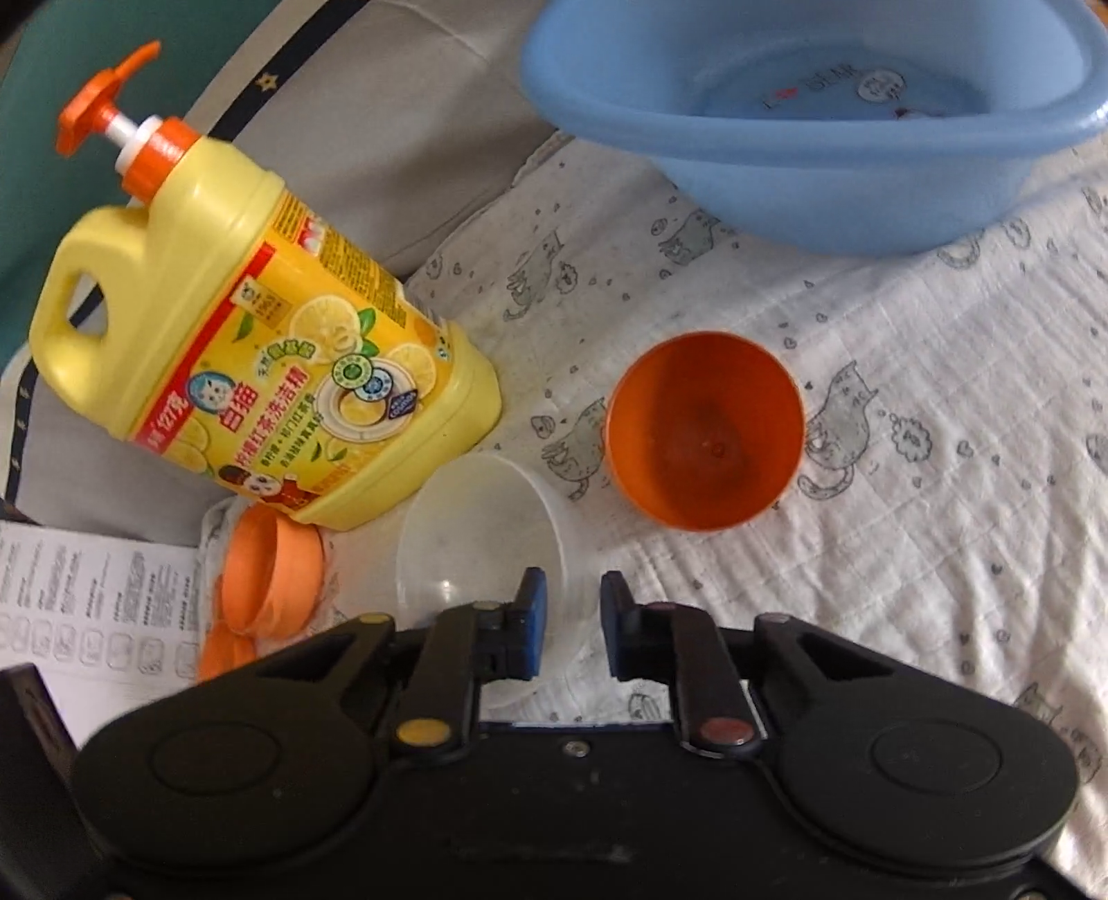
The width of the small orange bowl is 7 centimetres.
